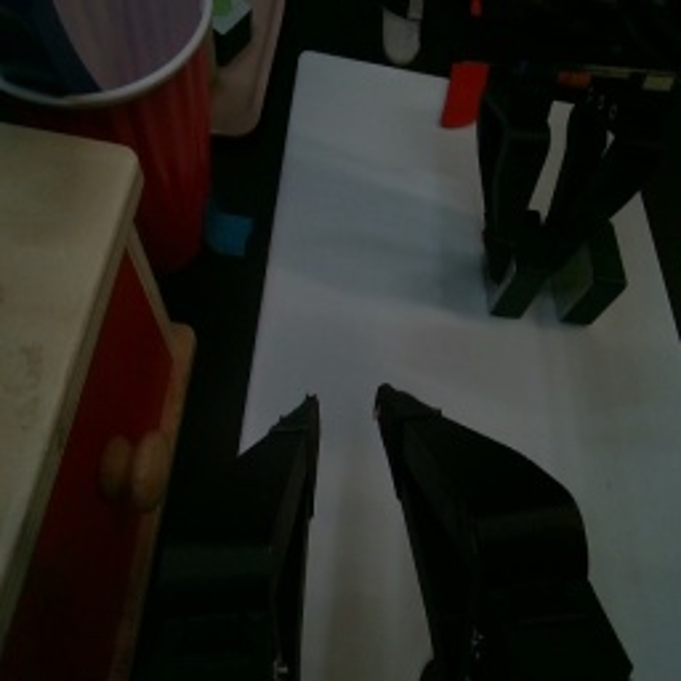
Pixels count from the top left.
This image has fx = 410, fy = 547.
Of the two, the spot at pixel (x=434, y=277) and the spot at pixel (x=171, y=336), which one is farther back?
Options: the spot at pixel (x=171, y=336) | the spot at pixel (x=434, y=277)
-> the spot at pixel (x=434, y=277)
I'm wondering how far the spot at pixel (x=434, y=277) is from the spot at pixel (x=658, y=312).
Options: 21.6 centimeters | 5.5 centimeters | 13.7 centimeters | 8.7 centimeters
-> 13.7 centimeters
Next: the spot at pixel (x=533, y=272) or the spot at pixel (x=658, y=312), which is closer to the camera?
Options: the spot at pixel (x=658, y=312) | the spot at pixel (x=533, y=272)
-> the spot at pixel (x=533, y=272)
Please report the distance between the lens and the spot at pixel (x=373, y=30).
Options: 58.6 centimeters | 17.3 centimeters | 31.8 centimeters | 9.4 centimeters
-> 31.8 centimeters
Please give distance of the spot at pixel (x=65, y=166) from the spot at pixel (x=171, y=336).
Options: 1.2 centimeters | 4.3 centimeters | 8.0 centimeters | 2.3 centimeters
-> 8.0 centimeters
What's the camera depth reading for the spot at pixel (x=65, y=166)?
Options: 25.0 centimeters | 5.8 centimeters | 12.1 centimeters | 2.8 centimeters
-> 12.1 centimeters
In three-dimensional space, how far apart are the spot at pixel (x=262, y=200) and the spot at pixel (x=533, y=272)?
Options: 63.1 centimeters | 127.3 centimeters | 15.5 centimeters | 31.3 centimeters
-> 15.5 centimeters
